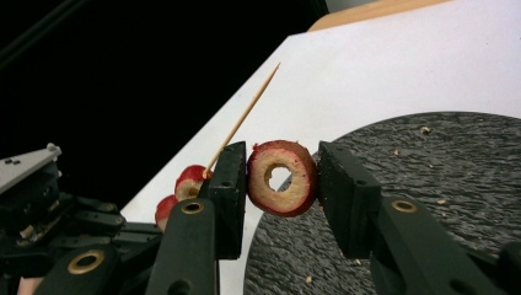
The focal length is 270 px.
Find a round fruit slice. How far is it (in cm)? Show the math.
Location: (279, 154)
Edges: (282, 140), (282, 215)
Size in the image = 215 - 140 = 75 px
True size ≈ 2.4 cm
Depth = focal length · true size / size in the image = 270 · 2.4 / 75 = 8.6 cm
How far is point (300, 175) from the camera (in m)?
0.085
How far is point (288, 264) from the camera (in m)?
0.190
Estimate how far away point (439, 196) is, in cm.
16.3
